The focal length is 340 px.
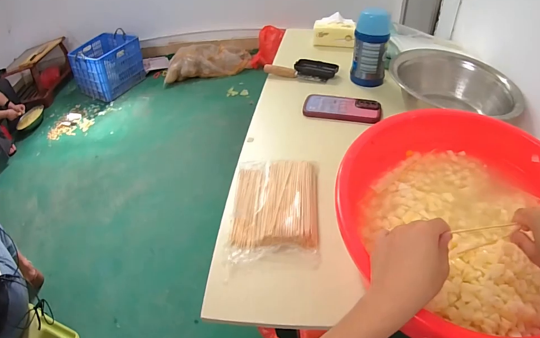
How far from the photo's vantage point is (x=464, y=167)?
49.2 centimetres

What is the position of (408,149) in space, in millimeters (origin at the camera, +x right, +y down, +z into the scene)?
(221, -34, 519)

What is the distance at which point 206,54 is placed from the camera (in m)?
2.452

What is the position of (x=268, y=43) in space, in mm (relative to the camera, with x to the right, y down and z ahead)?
(-45, -922, 2425)

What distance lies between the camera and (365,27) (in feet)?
2.424

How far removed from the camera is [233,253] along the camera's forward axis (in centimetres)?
48.1

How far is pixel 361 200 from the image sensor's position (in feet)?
1.513

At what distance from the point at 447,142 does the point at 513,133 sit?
119mm

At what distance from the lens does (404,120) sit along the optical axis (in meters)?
0.484

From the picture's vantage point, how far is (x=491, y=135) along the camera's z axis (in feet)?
1.592

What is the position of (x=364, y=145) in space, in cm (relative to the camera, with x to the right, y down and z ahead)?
(12.6, -3.3, 44.7)

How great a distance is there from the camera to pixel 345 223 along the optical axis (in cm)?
35.8

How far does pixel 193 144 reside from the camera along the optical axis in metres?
1.993

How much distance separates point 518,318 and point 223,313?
1.218ft

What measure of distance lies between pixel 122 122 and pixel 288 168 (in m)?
2.031

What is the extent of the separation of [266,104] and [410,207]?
43.9 cm

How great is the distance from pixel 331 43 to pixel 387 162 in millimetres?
634
